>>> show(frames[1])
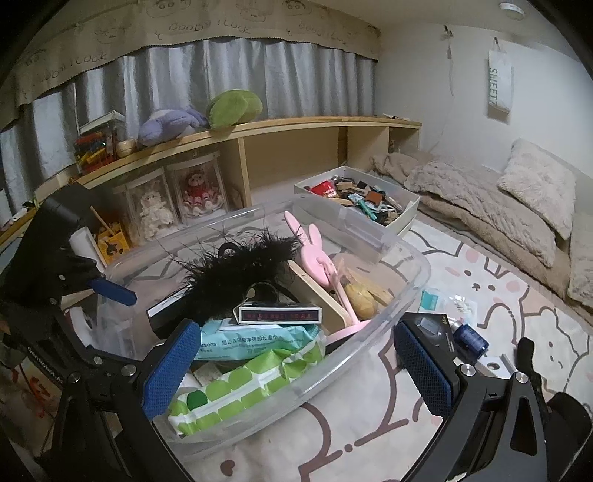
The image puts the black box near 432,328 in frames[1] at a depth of 0.353 metres.
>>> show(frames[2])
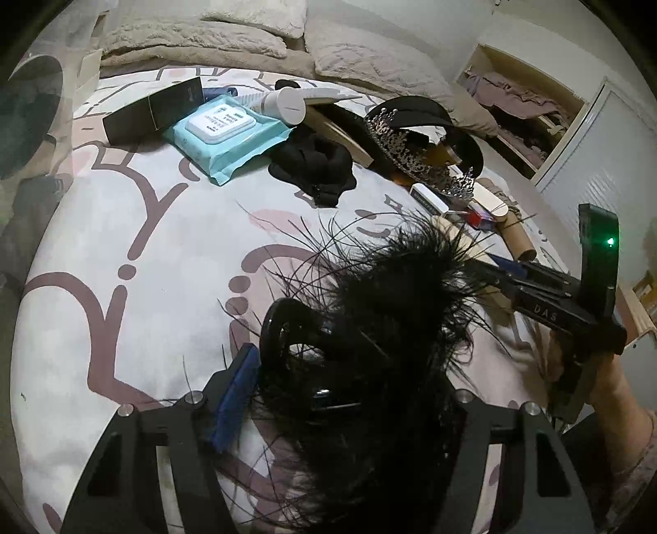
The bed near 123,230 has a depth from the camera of 0.140 metres.
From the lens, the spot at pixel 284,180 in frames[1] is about 0.970 metres away.
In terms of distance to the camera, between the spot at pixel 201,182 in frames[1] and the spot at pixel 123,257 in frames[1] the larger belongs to the spot at pixel 201,182 in frames[1].
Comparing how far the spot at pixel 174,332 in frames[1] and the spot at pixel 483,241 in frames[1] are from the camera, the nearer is the spot at pixel 174,332 in frames[1].
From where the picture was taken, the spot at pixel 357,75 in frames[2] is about 0.652 metres away.
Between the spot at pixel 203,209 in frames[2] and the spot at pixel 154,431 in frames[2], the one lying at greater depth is the spot at pixel 203,209 in frames[2].
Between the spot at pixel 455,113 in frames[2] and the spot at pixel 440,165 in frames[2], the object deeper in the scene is the spot at pixel 455,113 in frames[2].
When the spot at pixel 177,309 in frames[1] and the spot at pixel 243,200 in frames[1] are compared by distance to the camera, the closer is the spot at pixel 177,309 in frames[1].
